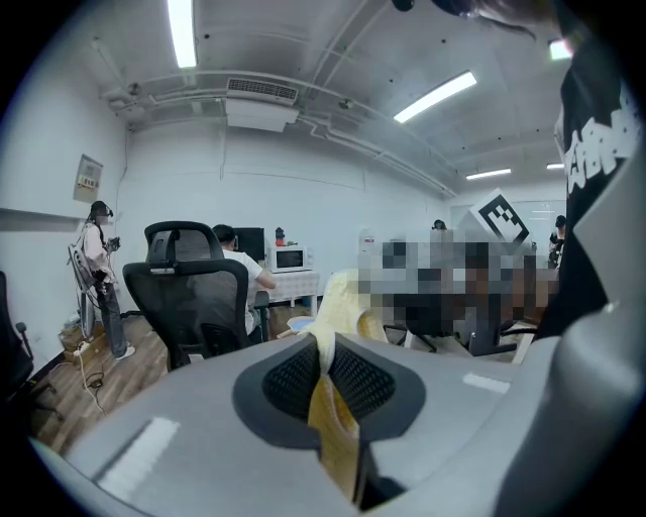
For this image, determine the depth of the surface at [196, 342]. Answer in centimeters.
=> About 50.8 centimeters from the camera.
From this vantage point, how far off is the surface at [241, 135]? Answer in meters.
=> Roughly 1.917 meters from the viewpoint.
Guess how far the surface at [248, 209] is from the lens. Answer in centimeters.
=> Roughly 214.8 centimeters.
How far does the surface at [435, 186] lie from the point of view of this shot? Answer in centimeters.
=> It's roughly 381.6 centimeters from the lens.
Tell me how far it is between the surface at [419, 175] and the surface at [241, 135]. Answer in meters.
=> 4.082 meters or so.
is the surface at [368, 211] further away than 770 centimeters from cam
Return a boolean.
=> false
